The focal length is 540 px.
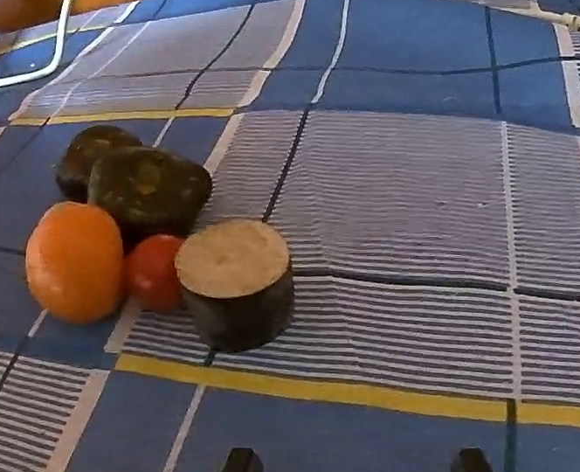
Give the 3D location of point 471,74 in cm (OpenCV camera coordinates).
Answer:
(9.4, -8.9, 26.8)

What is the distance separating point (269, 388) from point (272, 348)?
1.4 cm

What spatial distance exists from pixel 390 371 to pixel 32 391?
0.120 metres

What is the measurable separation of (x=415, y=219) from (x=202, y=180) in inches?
3.28

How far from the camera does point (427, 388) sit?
0.472 feet

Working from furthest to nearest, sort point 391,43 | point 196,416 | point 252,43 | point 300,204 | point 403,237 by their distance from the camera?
point 252,43, point 391,43, point 300,204, point 403,237, point 196,416

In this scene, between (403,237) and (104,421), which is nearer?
(104,421)

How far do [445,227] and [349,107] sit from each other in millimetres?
96

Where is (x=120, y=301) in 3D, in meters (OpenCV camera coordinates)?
(-0.059, 0.021, 0.178)

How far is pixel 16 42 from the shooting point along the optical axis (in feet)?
1.522

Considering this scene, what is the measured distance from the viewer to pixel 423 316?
0.163m

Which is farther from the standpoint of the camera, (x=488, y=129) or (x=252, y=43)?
(x=252, y=43)

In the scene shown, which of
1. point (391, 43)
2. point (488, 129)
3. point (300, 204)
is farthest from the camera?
point (391, 43)

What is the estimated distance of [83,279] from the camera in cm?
16.5

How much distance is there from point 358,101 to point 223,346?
0.153m

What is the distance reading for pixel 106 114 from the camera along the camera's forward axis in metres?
0.301

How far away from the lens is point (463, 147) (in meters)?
0.226

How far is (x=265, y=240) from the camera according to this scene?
0.165m

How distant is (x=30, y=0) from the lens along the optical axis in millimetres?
503

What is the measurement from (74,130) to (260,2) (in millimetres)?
174

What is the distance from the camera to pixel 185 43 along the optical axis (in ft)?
1.177

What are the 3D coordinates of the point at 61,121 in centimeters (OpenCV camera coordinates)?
(-14.1, -7.3, 30.6)

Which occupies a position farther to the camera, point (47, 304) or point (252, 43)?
point (252, 43)
